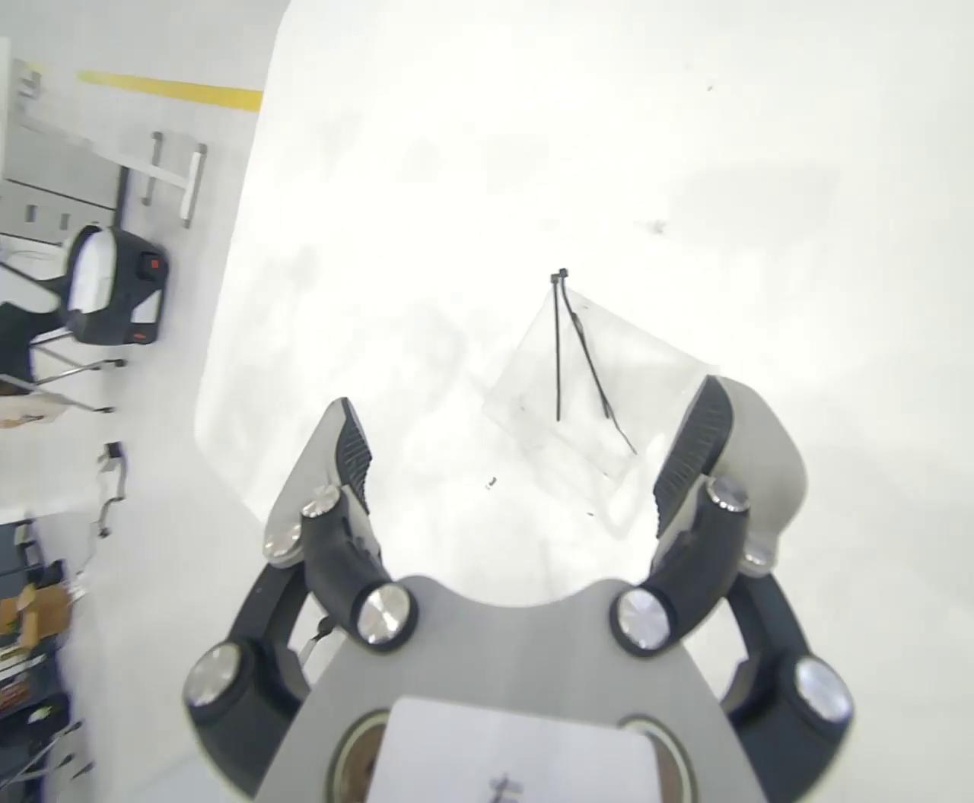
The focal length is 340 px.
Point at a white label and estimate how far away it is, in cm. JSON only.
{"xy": [441, 751], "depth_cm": 4.5}
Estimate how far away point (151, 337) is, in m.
2.245
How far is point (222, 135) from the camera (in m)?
1.927
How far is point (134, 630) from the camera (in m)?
2.459
